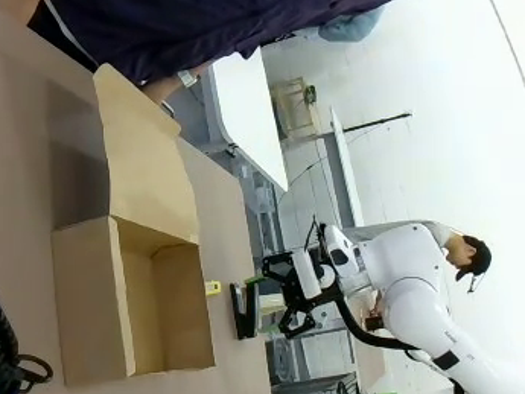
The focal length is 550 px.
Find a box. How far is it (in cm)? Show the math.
Pixel: (142, 231)
Edge pixels: (104, 67), (140, 372)
Size in pixels = √((140 − 104)² + (372 − 67)²) = 307 px
True size ≈ 41.0 cm
Distance from the camera = focal length × true size ÷ size in pixels = 550 × 41.0 ÷ 307 = 73.5 cm
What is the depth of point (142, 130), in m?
0.715
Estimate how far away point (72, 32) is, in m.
0.778
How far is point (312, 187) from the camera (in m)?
4.392
